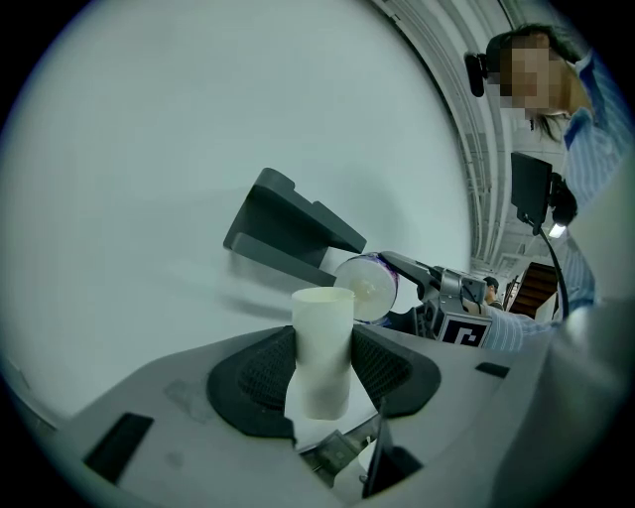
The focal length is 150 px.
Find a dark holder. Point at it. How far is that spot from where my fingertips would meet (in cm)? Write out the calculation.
Where the fingertips would meet: at (330, 322), depth ≈ 11.0 cm
Dark holder: at (279, 230), depth ≈ 23.0 cm
Forward = object depth - fingertip depth = 23.0 - 11.0 = 12.0 cm
Right of the fingertips ≈ -7.2 cm
Down from the fingertips ≈ -9.0 cm
Distance = √(forward² + right² + down²) = √(12.0² + (-7.2)² + (-9.0)²) = 16.6 cm
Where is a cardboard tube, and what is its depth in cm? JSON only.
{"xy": [322, 311], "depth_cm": 8.1}
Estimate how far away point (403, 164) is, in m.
0.396
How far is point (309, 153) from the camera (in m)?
0.234
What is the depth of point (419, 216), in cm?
49.6
